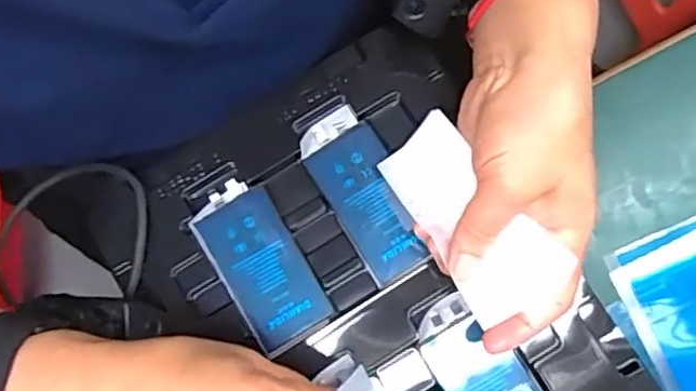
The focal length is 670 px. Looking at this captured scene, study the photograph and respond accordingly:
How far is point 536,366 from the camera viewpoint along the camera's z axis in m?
0.358

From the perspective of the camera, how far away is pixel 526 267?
1.006 feet

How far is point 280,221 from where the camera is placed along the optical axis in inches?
14.95

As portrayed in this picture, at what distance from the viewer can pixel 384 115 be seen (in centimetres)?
38.6

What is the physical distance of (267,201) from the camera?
0.382 metres

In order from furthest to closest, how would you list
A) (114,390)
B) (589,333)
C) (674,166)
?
(674,166) > (589,333) > (114,390)

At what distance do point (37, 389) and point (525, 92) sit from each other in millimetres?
244

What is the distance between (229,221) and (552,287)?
180 mm

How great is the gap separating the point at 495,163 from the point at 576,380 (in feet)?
0.465

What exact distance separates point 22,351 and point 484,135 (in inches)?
8.74

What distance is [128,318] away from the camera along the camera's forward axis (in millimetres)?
339

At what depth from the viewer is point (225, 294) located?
37.9cm

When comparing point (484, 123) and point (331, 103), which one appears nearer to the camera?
point (484, 123)

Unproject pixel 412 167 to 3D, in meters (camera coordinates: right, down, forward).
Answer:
(0.032, -0.014, 0.338)

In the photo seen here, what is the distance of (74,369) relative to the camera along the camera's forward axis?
0.291 m

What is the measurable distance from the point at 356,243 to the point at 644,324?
17.7 cm

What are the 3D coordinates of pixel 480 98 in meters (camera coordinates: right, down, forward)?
(0.062, -0.045, 0.312)

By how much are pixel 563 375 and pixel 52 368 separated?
0.251m

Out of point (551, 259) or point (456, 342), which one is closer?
point (551, 259)

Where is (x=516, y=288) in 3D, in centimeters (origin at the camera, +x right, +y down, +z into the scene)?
(7.7, 4.3, 30.8)

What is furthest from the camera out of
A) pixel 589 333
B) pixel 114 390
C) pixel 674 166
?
pixel 674 166

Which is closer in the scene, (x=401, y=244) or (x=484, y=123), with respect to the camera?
(x=484, y=123)

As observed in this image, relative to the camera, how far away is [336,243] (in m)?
0.381
